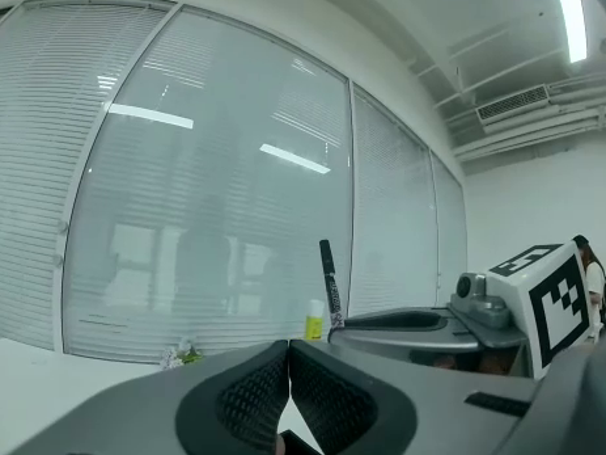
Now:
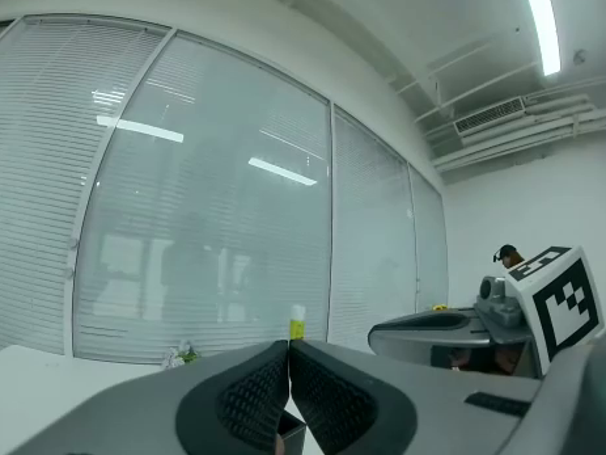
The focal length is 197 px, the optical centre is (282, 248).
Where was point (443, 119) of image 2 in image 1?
[464, 106]
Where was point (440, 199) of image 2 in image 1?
[461, 191]
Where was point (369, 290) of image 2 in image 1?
[391, 286]
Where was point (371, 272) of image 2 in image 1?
[392, 266]
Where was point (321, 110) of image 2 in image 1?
[339, 89]
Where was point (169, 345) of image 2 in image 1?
[169, 342]
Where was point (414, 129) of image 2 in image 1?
[434, 114]
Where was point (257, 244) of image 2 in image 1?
[269, 233]
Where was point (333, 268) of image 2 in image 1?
[353, 261]
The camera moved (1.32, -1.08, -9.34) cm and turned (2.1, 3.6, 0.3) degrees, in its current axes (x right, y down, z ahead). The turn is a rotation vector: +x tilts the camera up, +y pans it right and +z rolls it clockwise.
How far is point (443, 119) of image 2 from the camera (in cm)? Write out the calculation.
Match in image 1: (464, 106)
Lens distortion: too large to triangulate
Depth ≈ 199.9 cm
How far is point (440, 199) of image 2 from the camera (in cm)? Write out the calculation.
Match in image 1: (461, 191)
Lens distortion: too large to triangulate
Depth ≈ 221.9 cm
